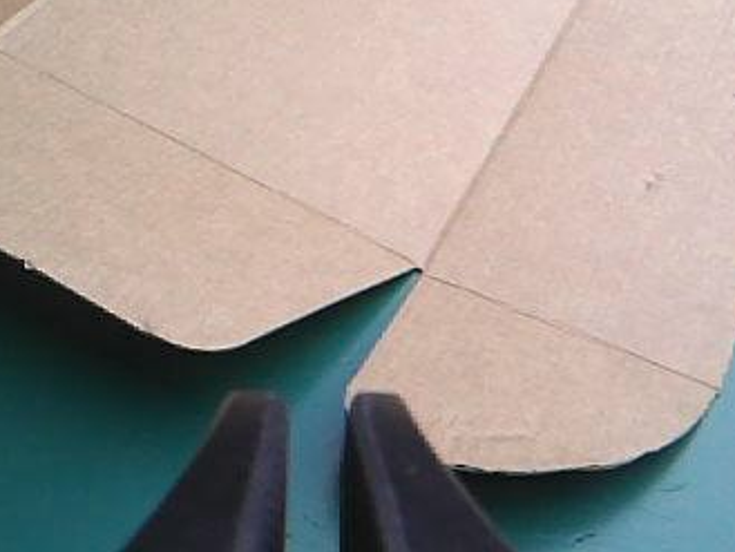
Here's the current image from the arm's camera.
Q: From the camera, how far is pixel (204, 184)? Report lengths in centimeters. Tell me briefly.
A: 30.3 centimeters.
Q: Please estimate how far pixel (86, 83) lies from pixel (258, 278). Report lengths in centimeters. Answer in a sentence.
A: I get 8.8 centimeters.
Q: What's the camera's distance to pixel (258, 278)? Report lengths in centimeters. Tell me briefly.
A: About 28.3 centimeters.
Q: Distance of pixel (727, 430) from the lens? Report lengths in centimeters. Tell me briefly.
A: Approximately 29.3 centimeters.
